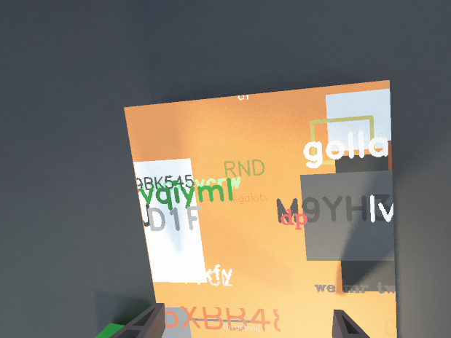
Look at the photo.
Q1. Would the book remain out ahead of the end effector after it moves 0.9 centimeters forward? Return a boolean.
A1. True

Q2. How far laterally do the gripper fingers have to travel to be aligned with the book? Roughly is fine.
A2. Maybe 1 centimeter right.

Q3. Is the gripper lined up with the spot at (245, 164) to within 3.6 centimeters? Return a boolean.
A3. False

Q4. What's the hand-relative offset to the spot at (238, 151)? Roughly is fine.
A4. Should be 1 centimeter left, 7 centimeters up and 3 centimeters forward.

